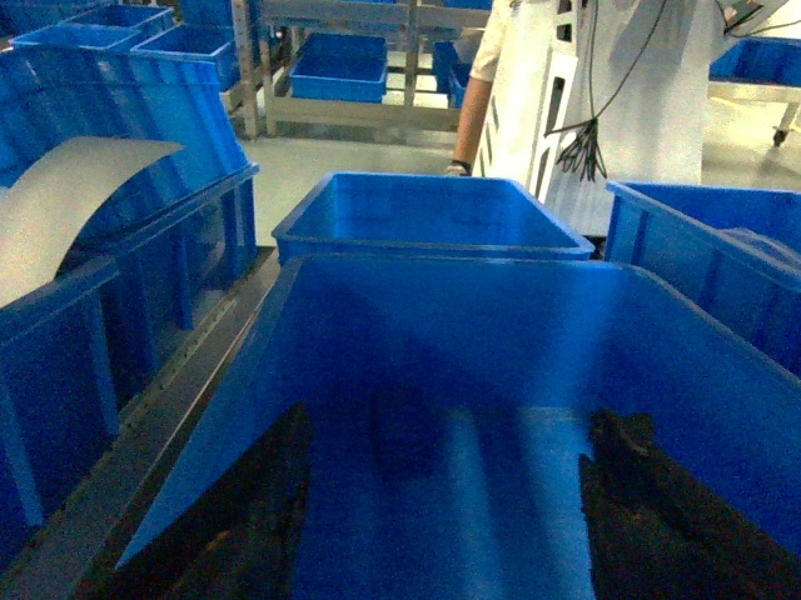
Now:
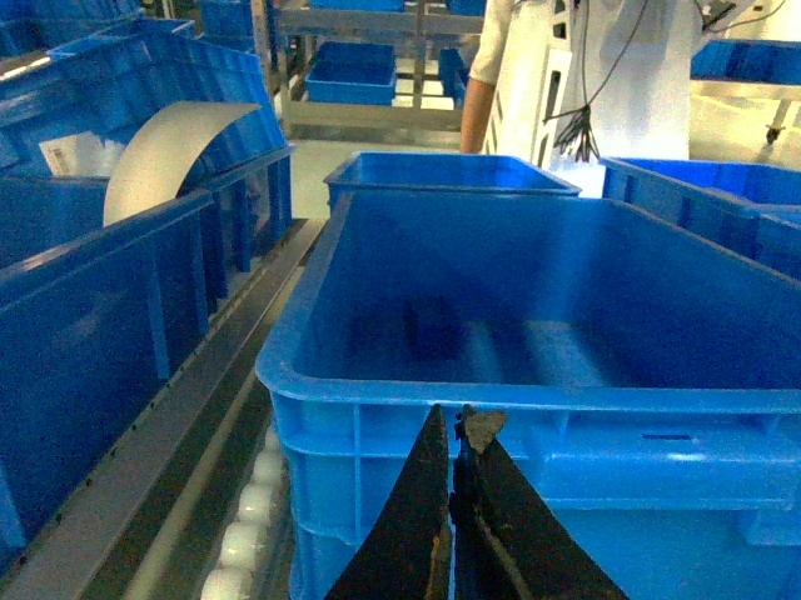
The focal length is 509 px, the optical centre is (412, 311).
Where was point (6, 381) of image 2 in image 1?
out of view
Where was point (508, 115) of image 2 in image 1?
[505, 124]
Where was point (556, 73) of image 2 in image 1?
[559, 80]
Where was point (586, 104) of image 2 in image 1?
[593, 117]
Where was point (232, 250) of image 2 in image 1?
[166, 306]
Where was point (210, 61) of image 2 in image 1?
[135, 77]
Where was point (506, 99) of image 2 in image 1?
[502, 106]
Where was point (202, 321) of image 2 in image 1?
[109, 418]
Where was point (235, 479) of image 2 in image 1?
out of view
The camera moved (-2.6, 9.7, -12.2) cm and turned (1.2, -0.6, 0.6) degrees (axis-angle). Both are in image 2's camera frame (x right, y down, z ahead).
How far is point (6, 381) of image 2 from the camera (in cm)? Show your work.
In image 1: out of view, so can't triangulate
Depth by eye ~ 28.1 cm
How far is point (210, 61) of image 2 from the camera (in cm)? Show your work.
In image 1: (135, 77)
Lens distortion: small
Corrected for the turn = (135, 77) rotated by (-1.2, 0.6, -0.6) degrees = (142, 94)
Shift in x = 142 - 210 = -68 px
Pixels from centre = 142 - 412 = -270 px
Depth = (focal length * move right - pixels from centre * move ahead) / shift = (509 * (-2.6) - (-270) * (-12.2)) / (-68) = (-1323.4 - 3294) / (-68) = -4617.4 / (-68) = 67.9 cm
